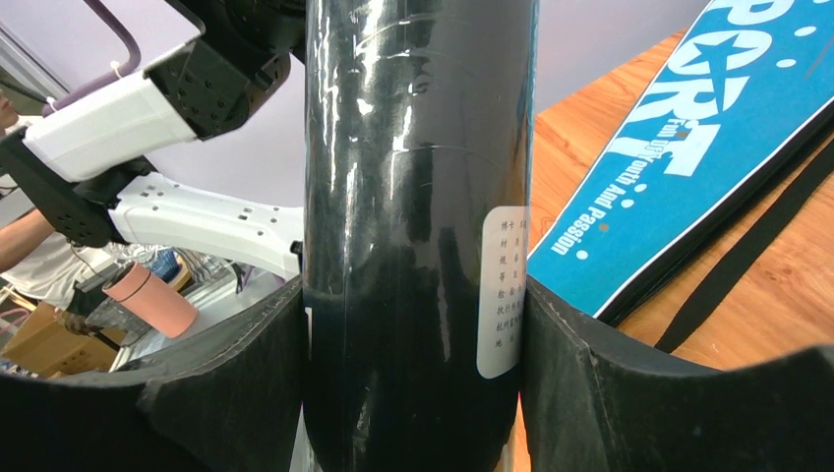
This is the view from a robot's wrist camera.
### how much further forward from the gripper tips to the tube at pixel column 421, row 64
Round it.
about 0.01 meters

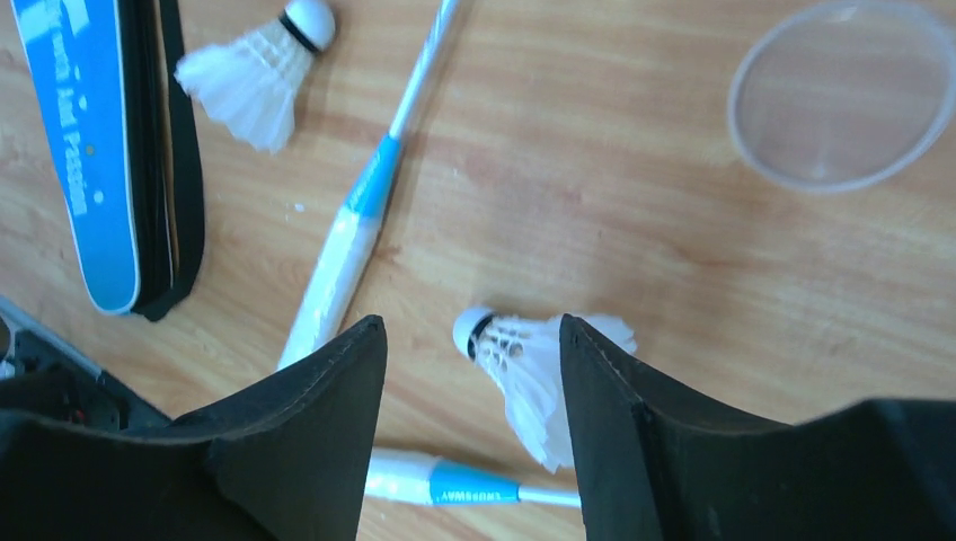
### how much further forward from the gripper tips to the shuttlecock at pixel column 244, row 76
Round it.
about 0.16 meters

